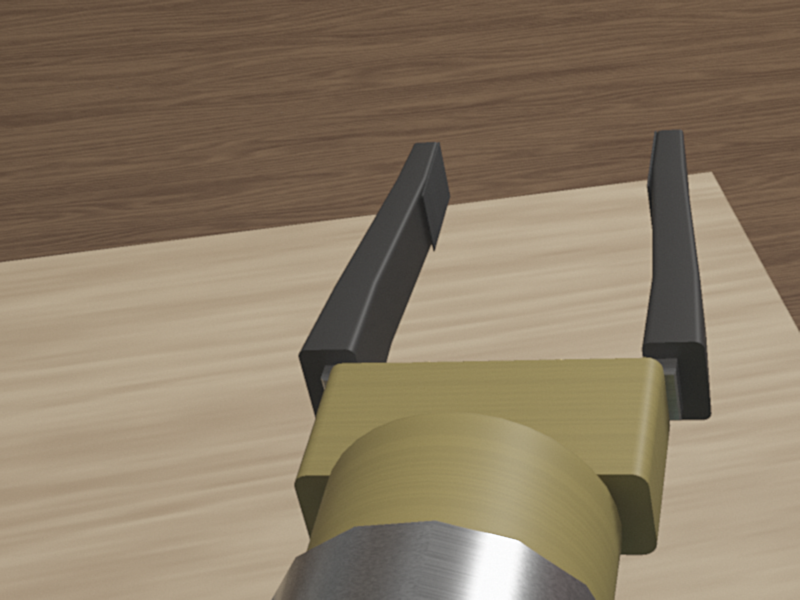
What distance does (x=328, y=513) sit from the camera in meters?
0.418

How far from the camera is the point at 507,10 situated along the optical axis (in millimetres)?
2418

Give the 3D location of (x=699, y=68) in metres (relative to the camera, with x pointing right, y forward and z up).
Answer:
(0.386, 2.400, 0.298)

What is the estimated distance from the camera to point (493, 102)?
2301mm

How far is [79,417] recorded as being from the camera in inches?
31.40

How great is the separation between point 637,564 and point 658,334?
1.128 feet

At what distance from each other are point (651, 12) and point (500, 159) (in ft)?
1.219

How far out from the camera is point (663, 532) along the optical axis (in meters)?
0.804

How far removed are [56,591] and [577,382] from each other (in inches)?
13.82

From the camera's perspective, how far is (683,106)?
7.703 ft

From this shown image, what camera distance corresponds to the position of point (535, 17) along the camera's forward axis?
241.7cm

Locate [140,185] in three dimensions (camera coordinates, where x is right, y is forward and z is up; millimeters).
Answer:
(-296, 2124, 131)

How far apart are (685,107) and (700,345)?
6.315ft

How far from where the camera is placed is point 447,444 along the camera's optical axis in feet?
1.354

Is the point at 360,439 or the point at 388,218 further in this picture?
the point at 388,218

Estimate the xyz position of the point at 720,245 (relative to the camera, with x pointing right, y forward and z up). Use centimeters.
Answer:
(15.9, 92.1, 2.7)

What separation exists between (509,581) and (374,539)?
1.19 inches

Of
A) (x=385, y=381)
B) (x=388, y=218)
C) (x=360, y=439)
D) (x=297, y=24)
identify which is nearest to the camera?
(x=360, y=439)

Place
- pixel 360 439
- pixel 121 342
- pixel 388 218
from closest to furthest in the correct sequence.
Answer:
pixel 360 439
pixel 388 218
pixel 121 342

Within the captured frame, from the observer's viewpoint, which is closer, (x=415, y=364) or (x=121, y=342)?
(x=415, y=364)

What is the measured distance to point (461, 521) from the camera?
394mm

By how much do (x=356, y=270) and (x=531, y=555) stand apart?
146 mm

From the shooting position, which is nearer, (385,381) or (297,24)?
(385,381)
